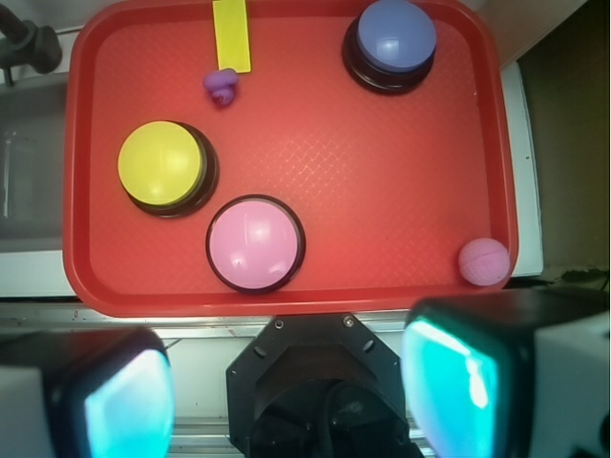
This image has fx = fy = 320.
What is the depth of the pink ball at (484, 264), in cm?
29.3
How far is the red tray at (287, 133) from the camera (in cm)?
31.4
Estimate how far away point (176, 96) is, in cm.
31.7
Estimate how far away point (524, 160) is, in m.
0.31
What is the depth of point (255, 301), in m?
0.29
